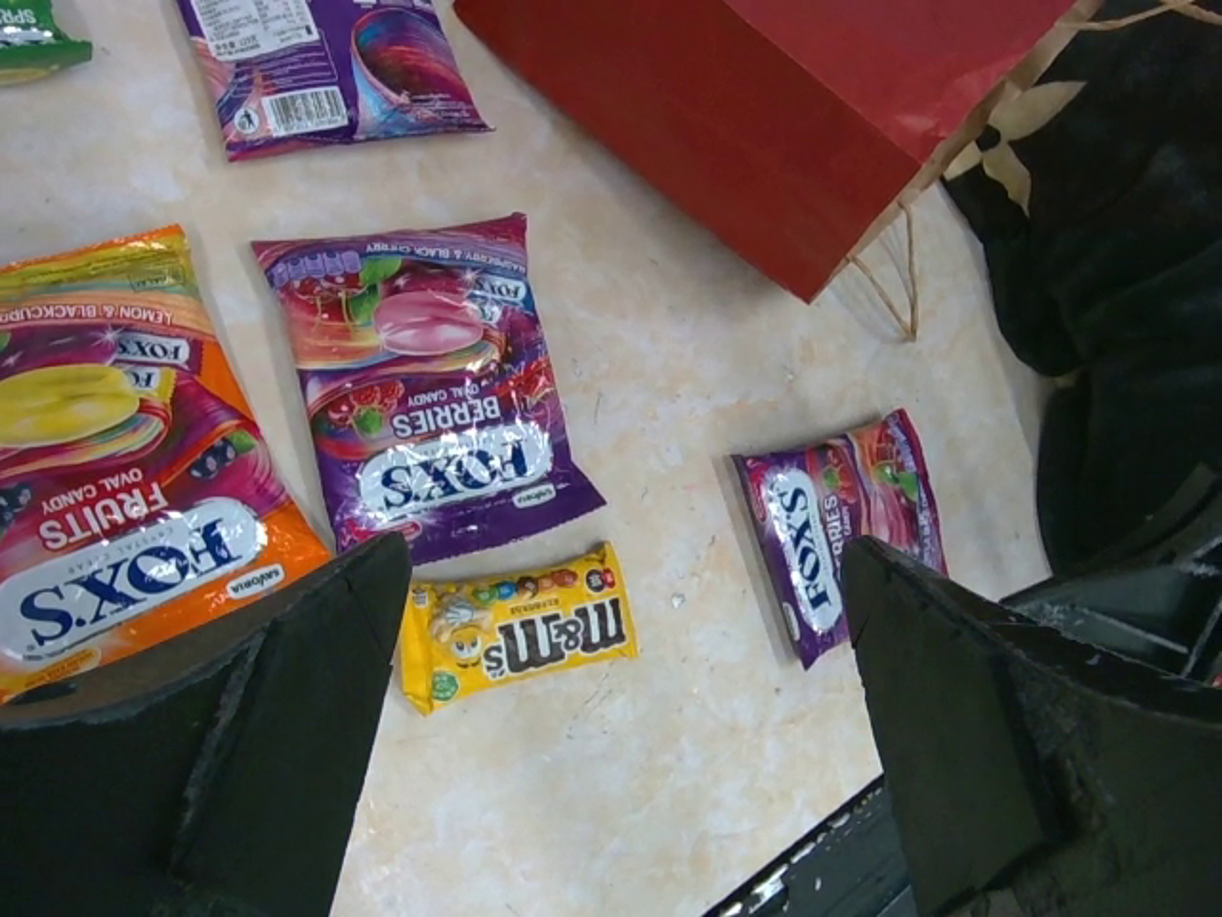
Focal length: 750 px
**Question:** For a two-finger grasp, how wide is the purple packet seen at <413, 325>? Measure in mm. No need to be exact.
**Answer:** 118 millimeters

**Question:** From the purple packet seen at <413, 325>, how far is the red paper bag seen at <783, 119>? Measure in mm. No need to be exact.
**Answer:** 194 millimeters

